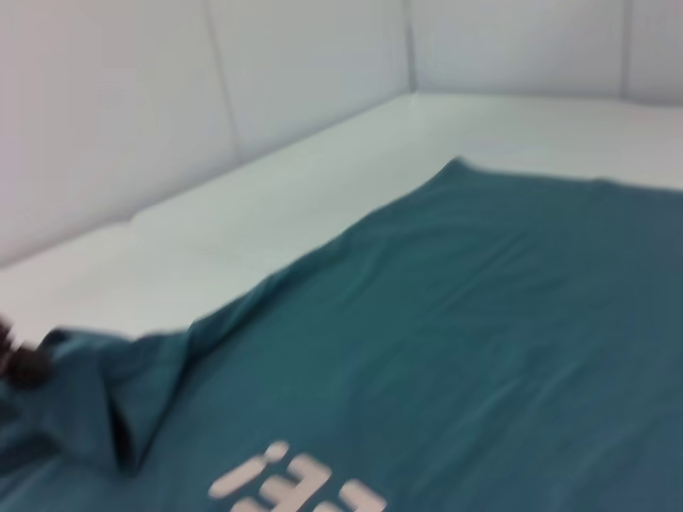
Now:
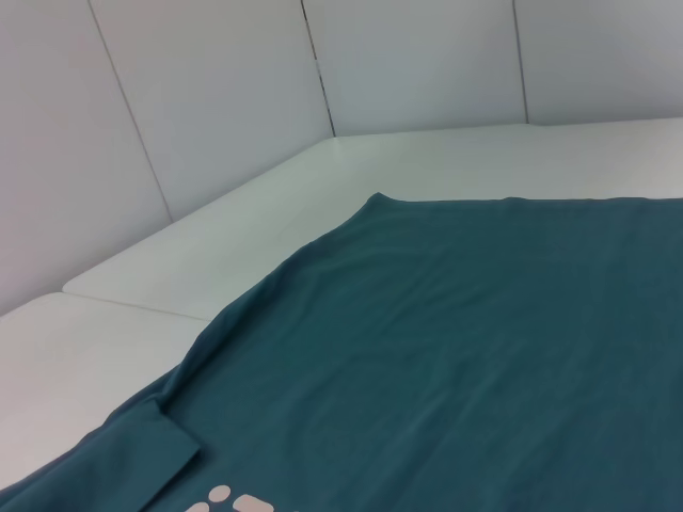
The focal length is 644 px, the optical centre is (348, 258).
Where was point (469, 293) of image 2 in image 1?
[549, 278]
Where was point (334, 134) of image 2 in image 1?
[414, 89]
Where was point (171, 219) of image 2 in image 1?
[241, 160]
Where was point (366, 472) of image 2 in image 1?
[427, 453]
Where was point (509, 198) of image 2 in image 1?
[600, 180]
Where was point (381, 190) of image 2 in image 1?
[461, 154]
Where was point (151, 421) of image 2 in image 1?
[210, 367]
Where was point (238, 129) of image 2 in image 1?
[317, 75]
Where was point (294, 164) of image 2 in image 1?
[369, 117]
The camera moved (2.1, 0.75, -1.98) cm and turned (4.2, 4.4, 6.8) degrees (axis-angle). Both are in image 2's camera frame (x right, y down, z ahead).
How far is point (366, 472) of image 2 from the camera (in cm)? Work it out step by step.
Match in image 1: (427, 453)
Lens distortion: small
Without the rotation = (427, 453) rotated by (-4.2, -4.4, -6.8) degrees = (404, 496)
Shift in x = 404 - 366 = 38 px
Pixels from centre = 404 - 348 = 56 px
Depth = (focal length × move right - pixels from centre × move ahead) / shift = (644 × 2.1 - 56 × (-1.98)) / 38 = (1352.4 - (-110.88)) / 38 = 1463.28 / 38 = 38.5 cm
